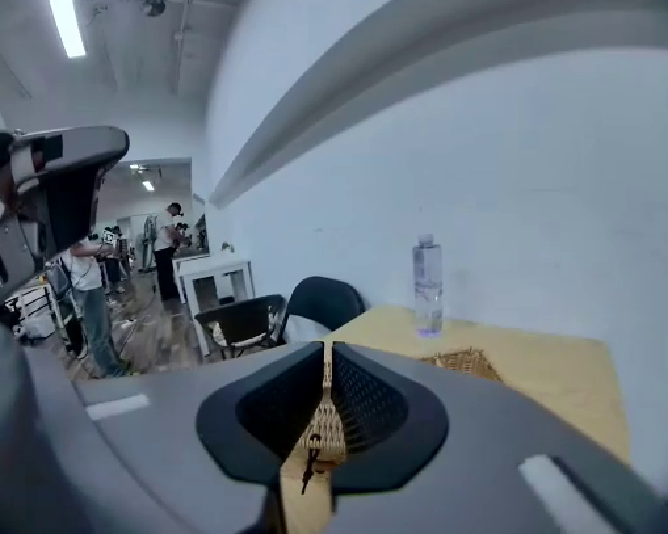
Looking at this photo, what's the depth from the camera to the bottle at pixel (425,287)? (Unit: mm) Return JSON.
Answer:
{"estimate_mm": 399}
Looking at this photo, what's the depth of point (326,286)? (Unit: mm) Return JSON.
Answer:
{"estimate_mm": 774}
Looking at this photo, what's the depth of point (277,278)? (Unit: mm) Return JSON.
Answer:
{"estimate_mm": 1231}
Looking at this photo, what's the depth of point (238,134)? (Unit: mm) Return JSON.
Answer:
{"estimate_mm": 935}
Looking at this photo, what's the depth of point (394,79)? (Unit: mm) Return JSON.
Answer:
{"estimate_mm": 391}
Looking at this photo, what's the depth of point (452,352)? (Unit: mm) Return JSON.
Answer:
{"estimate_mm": 242}
